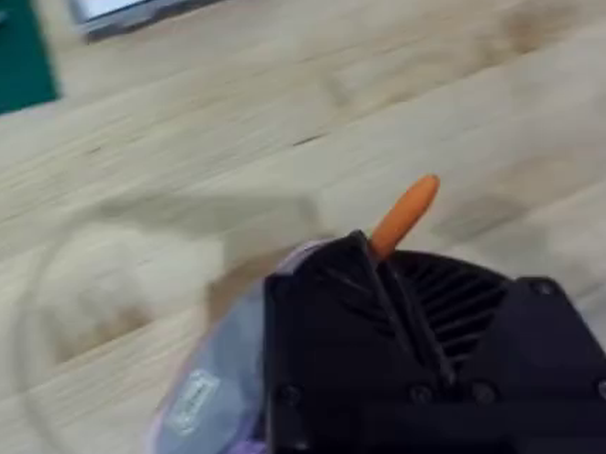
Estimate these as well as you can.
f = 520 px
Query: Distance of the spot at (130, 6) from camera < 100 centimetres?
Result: yep
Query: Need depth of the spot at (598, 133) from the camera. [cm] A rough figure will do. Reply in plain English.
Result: From where the picture was taken, the spot at (598, 133) is about 52 centimetres away.
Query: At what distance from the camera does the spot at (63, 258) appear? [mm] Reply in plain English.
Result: The distance from the camera to the spot at (63, 258) is 392 millimetres.
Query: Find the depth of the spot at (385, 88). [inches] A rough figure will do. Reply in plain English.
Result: From the lens, the spot at (385, 88) is about 19 inches away.
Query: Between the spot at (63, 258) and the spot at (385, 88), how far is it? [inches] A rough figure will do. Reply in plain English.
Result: Measured point to point, the spot at (385, 88) and the spot at (63, 258) are 12 inches apart.
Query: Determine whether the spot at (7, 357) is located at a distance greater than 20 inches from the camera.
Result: nope
